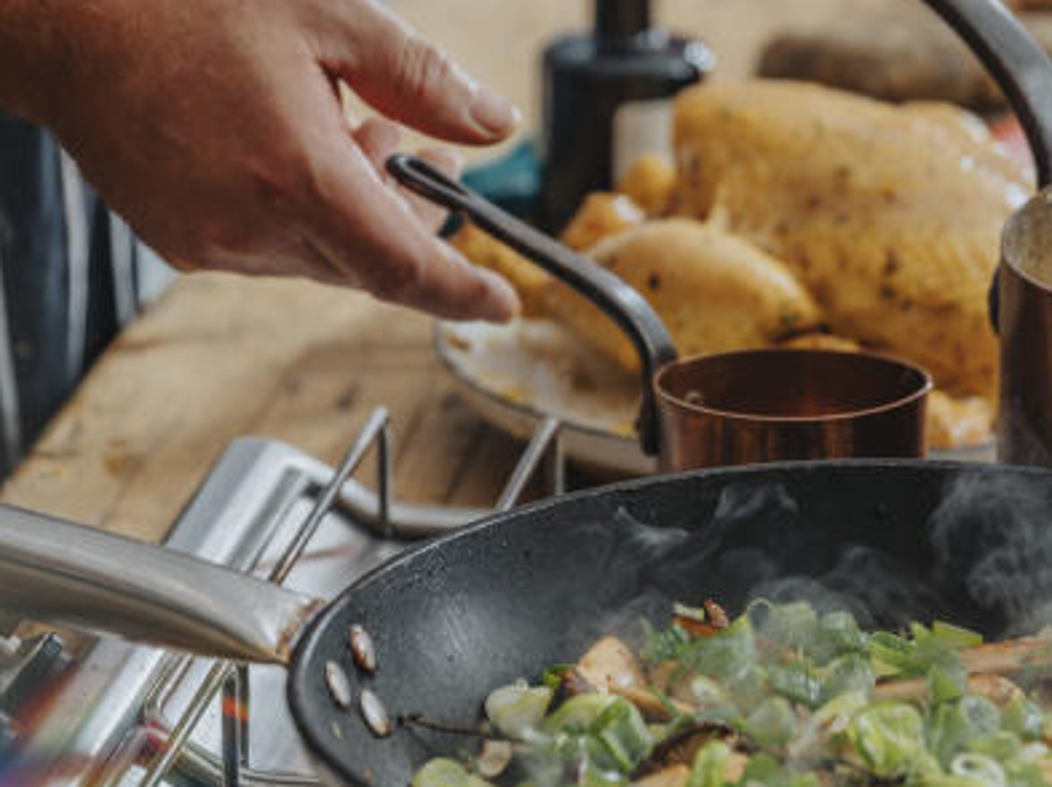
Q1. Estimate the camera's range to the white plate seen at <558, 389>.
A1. Its depth is about 1.346 meters.

